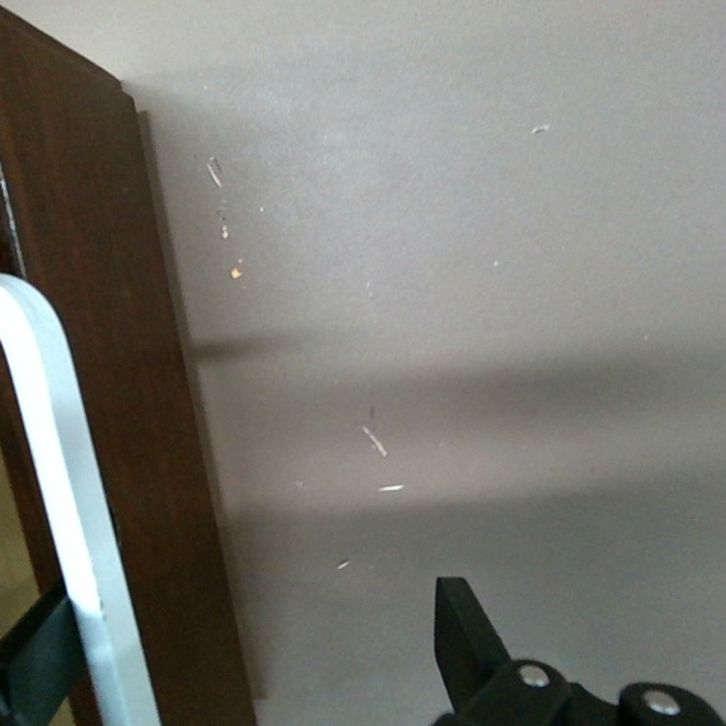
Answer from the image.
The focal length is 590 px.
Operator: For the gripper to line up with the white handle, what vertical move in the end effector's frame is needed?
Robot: Move 77 millimetres up.
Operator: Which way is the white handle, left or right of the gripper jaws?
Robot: Left!
